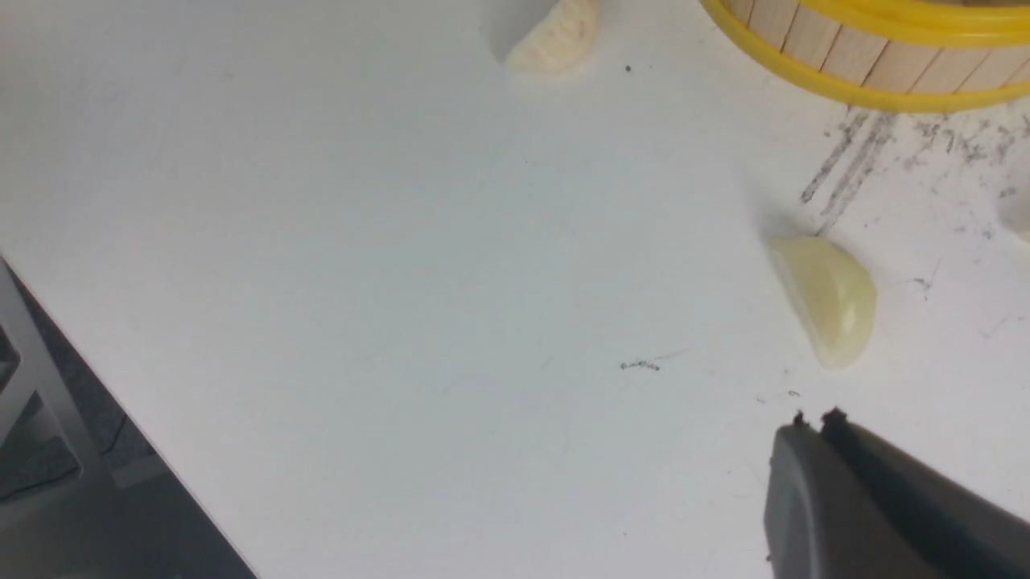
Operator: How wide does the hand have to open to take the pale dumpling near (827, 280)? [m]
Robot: About 0.032 m.
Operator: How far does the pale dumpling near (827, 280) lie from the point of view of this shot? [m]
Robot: The pale dumpling near (827, 280) sits about 0.289 m away.
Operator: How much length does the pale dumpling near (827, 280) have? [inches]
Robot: 2.1 in.
